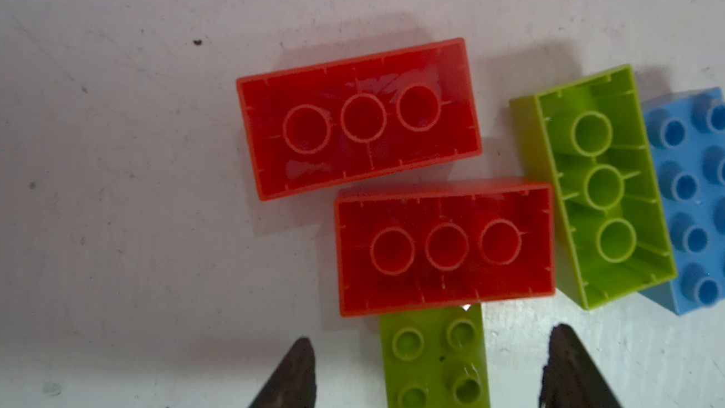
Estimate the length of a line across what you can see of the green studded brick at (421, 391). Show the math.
Real size: about 3.2 cm
Opposite edges: (386, 395), (488, 384)
Size in pixels = sqrt((488 - 386)^2 + (395 - 384)^2) = 103 px
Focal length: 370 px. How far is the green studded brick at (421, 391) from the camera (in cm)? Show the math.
Distance from the camera = focal length * real size / size in pixels = 370 * 3.2 / 103 = 11.5 cm
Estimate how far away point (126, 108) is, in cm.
11.7
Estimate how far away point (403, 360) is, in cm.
11.5
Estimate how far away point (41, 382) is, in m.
0.12
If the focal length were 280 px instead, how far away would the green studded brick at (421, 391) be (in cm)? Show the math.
Distance from the camera = focal length * real size / size in pixels = 280 * 3.2 / 103 = 8.7 cm
